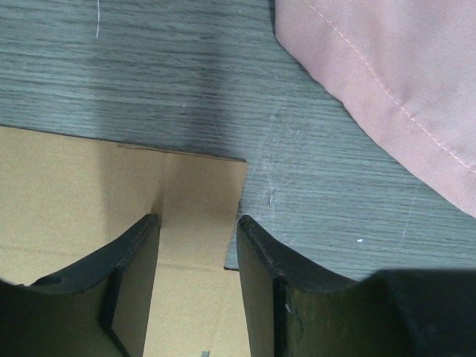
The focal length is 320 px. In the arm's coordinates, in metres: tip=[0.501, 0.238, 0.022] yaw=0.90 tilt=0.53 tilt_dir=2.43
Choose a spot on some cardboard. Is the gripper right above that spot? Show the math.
Cardboard: pixel (14, 198)
Spot straight below the gripper: (195, 217)
Offset right in the image ≈ -0.084 m
Offset up in the image ≈ 0.010 m
Image right, in the arm's axes = (cos(yaw), sin(yaw)) = (cos(0.90), sin(0.90)) = (0.622, 0.783)
Image up, in the arm's axes = (-sin(yaw), cos(yaw)) = (-0.783, 0.622)
Move = offset right × image right + offset up × image up = -0.084 × (0.622, 0.783) + 0.010 × (-0.783, 0.622) = (-0.060, -0.060) m
Goal = tip + move = (0.501, 0.238) + (-0.060, -0.060) = (0.441, 0.178) m
Length of the move = √((-0.060)² + (-0.060)²) = 0.085 m
Lined up (within 0.02 m)? 0.085 ≥ 0.02, so no
